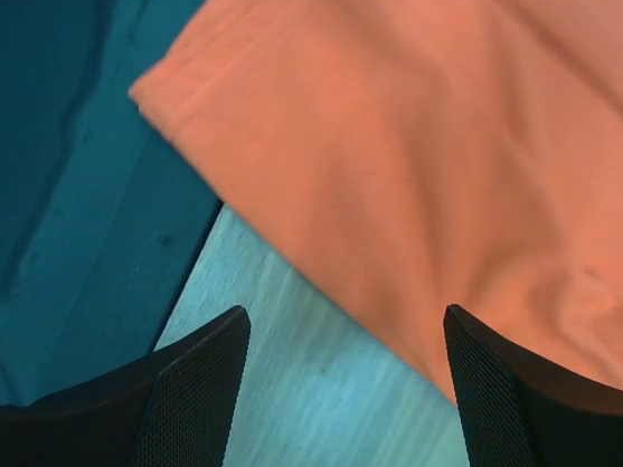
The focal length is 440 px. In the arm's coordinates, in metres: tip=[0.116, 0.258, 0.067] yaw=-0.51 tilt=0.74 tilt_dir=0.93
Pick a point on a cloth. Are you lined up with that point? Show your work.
Cloth: pixel (447, 155)
Where the gripper would land if it went straight down: (336, 285)
Offset right in the image ≈ 0.051 m
Offset up in the image ≈ 0.057 m
Image right, in the arm's axes = (cos(yaw), sin(yaw)) = (cos(-0.51), sin(-0.51)) = (0.873, -0.488)
Image up, in the arm's axes = (-sin(yaw), cos(yaw)) = (0.488, 0.873)
Move = offset right * image right + offset up * image up = 0.051 * (0.873, -0.488) + 0.057 * (0.488, 0.873) = (0.072, 0.025) m
Target = tip + move = (0.116, 0.258) + (0.072, 0.025) = (0.188, 0.283) m
Distance to move = sqrt(0.072^2 + 0.025^2) = 0.076 m
Lined up (within 0.02 m)? 0.076 >= 0.02, so no
